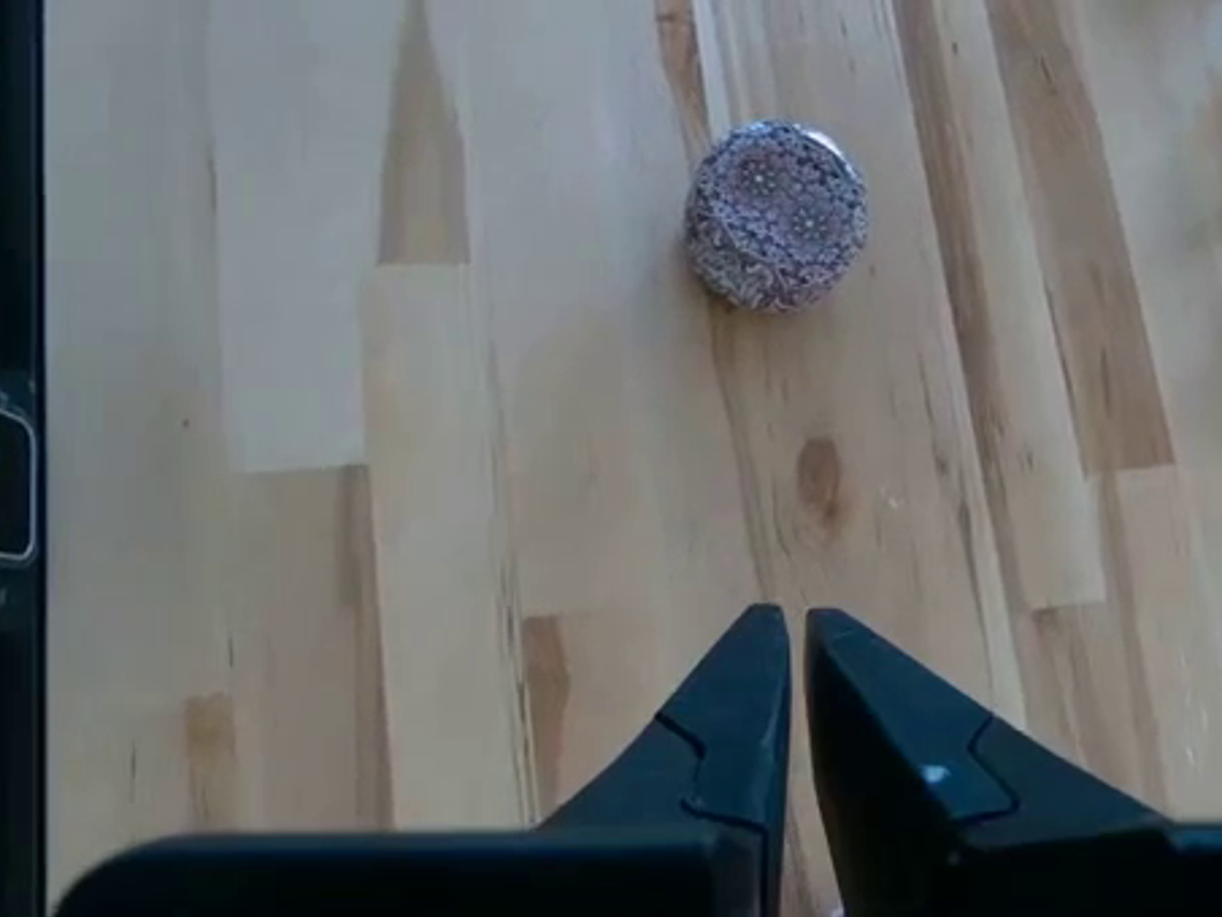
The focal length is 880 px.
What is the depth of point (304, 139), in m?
0.307
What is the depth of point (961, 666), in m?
0.324
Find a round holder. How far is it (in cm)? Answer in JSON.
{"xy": [777, 217], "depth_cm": 29.7}
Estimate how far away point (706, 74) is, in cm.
34.6
